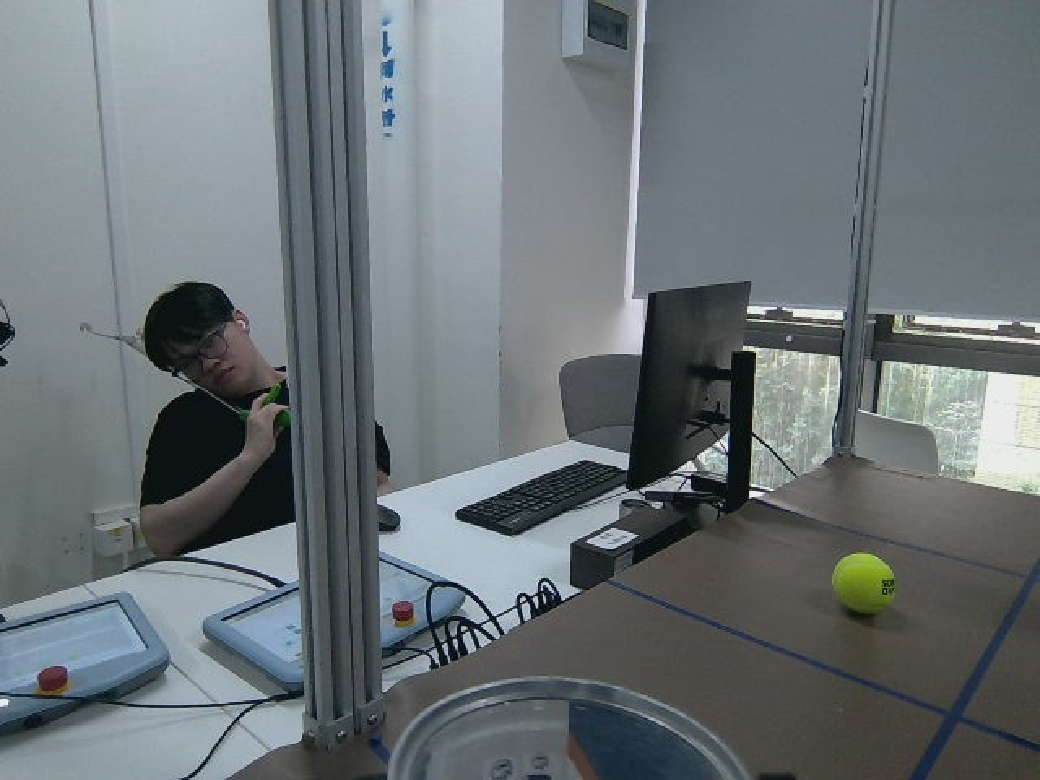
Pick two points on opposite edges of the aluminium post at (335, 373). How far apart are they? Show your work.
Physical size ≈ 6.6 cm
Endpoints: (289, 375), (373, 372)
Size in the image = √((373 - 289)² + (375 - 372)²) = 84 px
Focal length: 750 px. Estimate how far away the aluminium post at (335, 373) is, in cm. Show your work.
Depth = focal length · physical size / size in the image = 750 · 6.6 / 84 = 58.9 cm
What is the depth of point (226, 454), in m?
1.554
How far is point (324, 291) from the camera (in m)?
0.562
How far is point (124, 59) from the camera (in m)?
2.181
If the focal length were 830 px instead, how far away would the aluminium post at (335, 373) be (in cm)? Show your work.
Depth = focal length · physical size / size in the image = 830 · 6.6 / 84 = 65.2 cm
